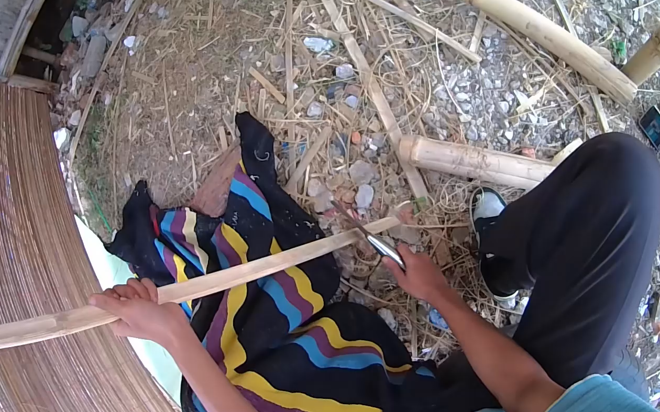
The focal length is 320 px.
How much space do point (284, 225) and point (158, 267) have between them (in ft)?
1.752

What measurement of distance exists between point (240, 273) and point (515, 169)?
0.553 meters

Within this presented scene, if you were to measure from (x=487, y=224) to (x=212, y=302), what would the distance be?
57.7cm

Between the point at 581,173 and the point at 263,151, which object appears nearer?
the point at 581,173

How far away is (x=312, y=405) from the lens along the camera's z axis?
38.4 cm

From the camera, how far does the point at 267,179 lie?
2.588 feet

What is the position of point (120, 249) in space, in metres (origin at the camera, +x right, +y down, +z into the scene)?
(-0.731, 0.157, 0.944)

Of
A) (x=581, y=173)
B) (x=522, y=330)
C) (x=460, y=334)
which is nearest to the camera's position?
(x=581, y=173)

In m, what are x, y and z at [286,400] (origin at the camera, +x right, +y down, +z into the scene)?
(-0.063, 0.272, 0.388)

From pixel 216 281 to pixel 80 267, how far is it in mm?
1129

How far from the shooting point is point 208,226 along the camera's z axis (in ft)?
2.911

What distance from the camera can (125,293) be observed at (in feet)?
1.038

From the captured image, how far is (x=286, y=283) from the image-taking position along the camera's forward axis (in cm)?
64.6

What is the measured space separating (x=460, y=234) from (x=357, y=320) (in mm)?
303

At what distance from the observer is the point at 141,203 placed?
100.2cm

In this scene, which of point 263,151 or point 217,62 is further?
point 217,62

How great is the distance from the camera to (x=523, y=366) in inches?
11.82

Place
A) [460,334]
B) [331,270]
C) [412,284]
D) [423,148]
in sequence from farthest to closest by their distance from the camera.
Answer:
1. [331,270]
2. [423,148]
3. [412,284]
4. [460,334]

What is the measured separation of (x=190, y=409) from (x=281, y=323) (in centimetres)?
22.7

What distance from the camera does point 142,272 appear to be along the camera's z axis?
960 millimetres

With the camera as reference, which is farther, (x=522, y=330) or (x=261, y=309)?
(x=261, y=309)

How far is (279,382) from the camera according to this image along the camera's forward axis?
42.6 cm

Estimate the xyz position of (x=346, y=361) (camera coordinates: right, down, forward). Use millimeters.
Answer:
(27, 268, 508)
